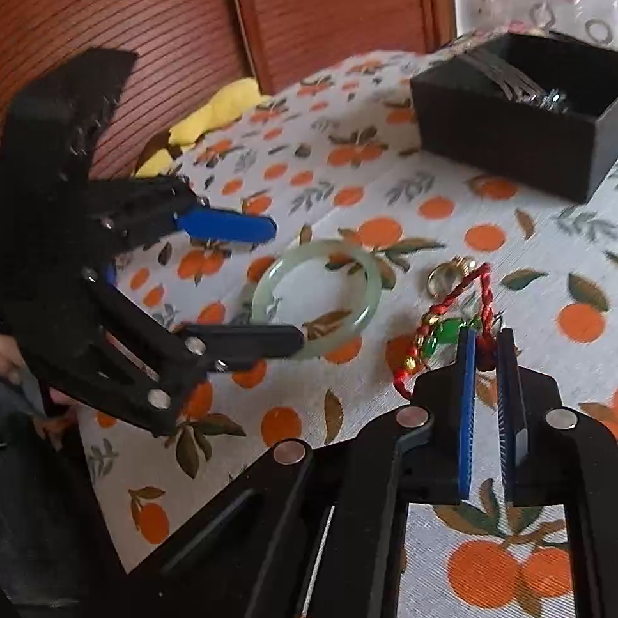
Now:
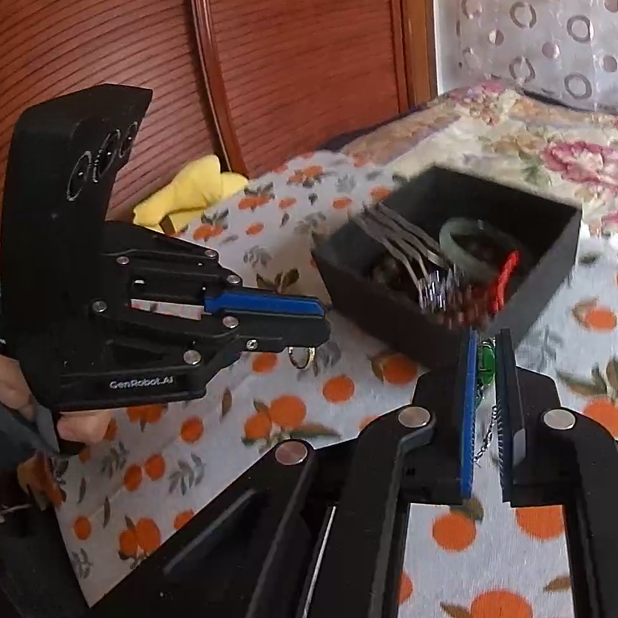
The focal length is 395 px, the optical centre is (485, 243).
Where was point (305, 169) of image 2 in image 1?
[362, 63]
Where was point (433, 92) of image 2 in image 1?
[454, 34]
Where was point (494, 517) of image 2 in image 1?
out of view
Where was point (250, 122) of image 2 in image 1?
[283, 53]
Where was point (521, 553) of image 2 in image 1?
out of view
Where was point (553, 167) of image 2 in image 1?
hidden
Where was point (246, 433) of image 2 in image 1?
[332, 257]
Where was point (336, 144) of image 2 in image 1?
hidden
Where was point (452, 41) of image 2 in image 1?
out of view
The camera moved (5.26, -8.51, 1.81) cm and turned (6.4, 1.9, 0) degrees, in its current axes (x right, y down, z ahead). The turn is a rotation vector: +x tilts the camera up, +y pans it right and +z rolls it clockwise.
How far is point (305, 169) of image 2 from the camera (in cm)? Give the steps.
Same point in image 1: (362, 63)
Lens distortion: too large to triangulate
Depth ~ 44.3 cm
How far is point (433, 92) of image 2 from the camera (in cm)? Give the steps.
Same point in image 1: (454, 34)
Lens distortion: too large to triangulate
Depth ~ 234.8 cm
